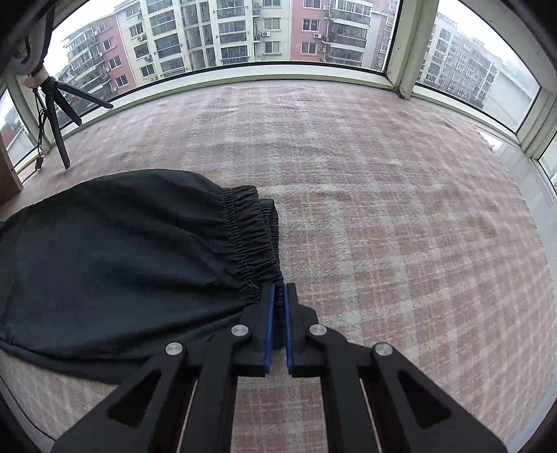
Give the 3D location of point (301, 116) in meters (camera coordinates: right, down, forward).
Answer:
(0.029, -0.151, 0.250)

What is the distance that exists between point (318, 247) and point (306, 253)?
1.1 cm

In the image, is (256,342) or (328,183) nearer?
(256,342)

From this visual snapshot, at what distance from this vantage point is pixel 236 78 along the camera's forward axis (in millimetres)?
301

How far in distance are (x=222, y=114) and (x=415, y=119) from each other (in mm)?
313

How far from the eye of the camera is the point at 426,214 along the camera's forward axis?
183 mm

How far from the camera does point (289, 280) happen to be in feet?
0.51

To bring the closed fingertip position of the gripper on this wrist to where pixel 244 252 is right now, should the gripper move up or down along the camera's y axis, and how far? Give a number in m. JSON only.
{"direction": "up", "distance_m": 0.023}

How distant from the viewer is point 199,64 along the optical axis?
12.27 inches

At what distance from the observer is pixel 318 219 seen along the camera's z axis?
7.01 inches

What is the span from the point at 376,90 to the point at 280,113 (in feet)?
0.74

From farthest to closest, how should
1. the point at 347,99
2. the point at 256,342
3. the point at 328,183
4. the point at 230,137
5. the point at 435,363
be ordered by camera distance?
1. the point at 347,99
2. the point at 230,137
3. the point at 328,183
4. the point at 435,363
5. the point at 256,342

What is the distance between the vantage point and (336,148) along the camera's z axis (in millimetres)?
222

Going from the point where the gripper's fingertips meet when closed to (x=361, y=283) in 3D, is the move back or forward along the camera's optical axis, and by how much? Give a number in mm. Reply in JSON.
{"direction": "forward", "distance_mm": 23}

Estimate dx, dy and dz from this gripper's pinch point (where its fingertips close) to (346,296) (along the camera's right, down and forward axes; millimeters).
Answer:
(49, 10, 19)

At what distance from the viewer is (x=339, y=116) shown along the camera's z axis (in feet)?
0.84

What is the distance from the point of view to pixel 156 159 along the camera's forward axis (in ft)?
0.71

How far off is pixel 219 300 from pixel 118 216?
0.11m

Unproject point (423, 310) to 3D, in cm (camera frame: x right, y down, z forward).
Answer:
(11.8, 6.4, 13.9)

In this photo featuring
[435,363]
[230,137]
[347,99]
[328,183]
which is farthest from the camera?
[347,99]

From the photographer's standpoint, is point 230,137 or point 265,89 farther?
point 265,89

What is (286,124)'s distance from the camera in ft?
0.79

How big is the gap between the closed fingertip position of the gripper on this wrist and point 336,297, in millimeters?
46

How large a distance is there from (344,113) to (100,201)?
0.31 m

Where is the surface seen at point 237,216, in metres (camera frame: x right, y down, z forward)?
(-0.030, -0.011, 0.151)

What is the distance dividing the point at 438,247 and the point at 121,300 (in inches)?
11.05

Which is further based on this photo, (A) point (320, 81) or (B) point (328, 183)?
(A) point (320, 81)
